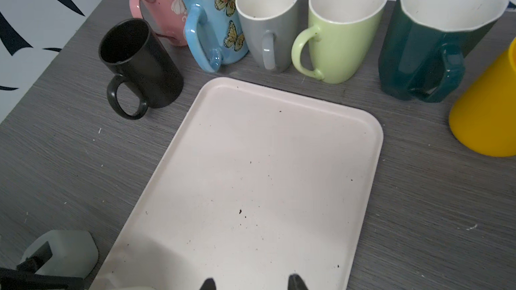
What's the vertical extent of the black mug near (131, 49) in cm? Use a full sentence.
The black mug near (131, 49) stands 9.4 centimeters high.
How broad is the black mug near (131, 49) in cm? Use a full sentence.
The width across the black mug near (131, 49) works out to 9.3 centimeters.
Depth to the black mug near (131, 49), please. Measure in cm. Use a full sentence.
The distance between the lens and the black mug near (131, 49) is 35.1 centimeters.
